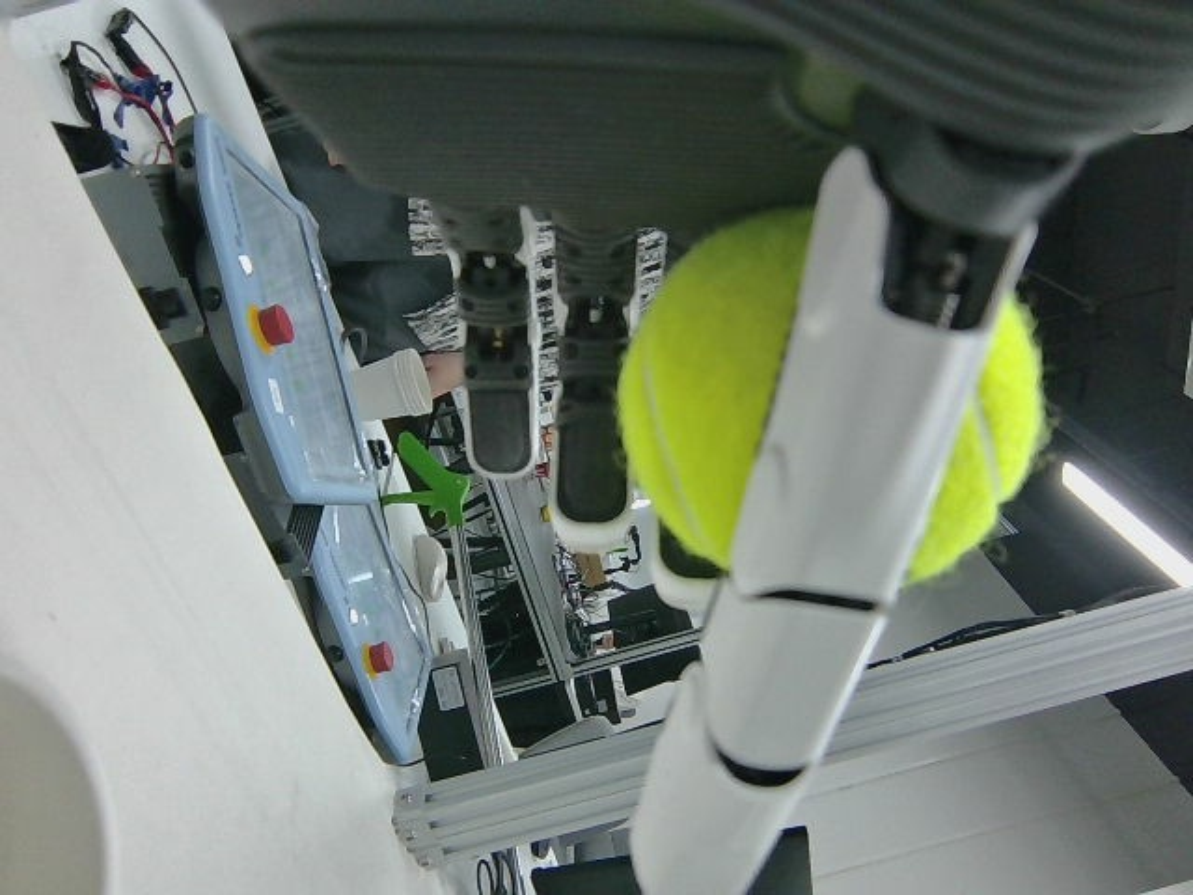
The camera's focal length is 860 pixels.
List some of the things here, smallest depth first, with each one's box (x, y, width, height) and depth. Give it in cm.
- white paper cup: [352, 349, 80, 71]; 98.3 cm
- white computer mouse: [414, 535, 33, 67]; 129.3 cm

